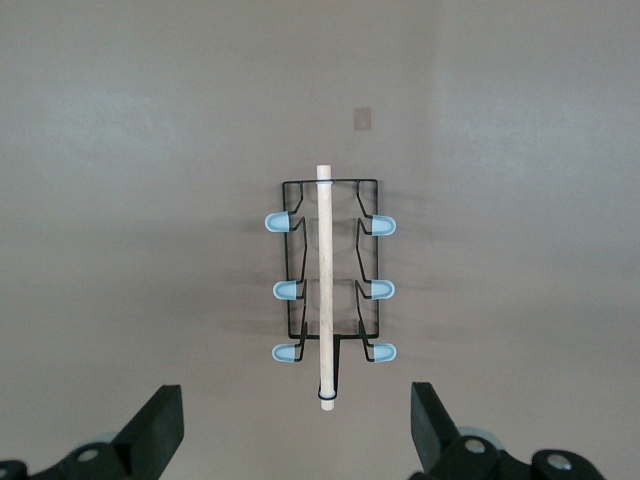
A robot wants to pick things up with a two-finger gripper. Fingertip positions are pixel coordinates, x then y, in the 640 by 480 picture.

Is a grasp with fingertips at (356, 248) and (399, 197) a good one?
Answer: Yes

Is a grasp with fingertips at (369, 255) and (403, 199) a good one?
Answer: Yes

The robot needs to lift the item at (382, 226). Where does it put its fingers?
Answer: [[377, 243], [381, 205]]

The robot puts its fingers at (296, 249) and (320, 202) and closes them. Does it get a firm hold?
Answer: No

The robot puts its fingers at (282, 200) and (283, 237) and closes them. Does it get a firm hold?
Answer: Yes

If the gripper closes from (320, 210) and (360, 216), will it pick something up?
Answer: No

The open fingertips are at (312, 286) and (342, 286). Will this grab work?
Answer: Yes

